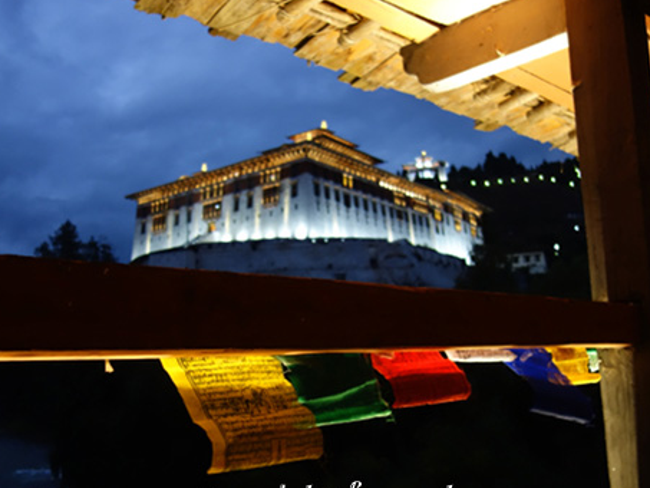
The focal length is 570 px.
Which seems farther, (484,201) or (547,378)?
(484,201)

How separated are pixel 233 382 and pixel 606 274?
1.63m

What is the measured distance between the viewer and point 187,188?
44994 millimetres

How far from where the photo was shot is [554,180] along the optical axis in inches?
2513

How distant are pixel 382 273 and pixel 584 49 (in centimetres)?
3599

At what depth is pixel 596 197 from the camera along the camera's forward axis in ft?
8.28

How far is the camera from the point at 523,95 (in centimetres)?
397

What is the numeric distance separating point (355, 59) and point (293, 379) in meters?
2.15

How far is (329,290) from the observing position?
1.62 meters

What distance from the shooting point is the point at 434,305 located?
1.86 metres

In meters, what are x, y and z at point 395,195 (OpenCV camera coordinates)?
(5.50, -3.76, 45.01)

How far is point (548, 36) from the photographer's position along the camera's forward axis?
281cm

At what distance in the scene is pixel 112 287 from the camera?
4.07 ft

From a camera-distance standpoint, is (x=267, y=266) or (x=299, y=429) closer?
(x=299, y=429)

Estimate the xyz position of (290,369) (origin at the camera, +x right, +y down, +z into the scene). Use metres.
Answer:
(-0.13, 0.46, 2.10)

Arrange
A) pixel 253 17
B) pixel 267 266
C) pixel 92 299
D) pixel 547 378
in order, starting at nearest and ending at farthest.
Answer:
pixel 92 299 → pixel 253 17 → pixel 547 378 → pixel 267 266

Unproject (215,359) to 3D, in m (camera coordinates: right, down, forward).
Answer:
(-0.37, 0.39, 1.92)

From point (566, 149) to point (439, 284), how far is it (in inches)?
1455

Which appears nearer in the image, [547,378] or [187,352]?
[187,352]

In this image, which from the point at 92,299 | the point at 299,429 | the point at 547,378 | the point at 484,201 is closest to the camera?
the point at 92,299

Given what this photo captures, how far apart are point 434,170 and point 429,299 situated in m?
67.9

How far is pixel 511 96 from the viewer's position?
398 centimetres

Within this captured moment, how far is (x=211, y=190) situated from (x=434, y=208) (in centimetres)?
1821
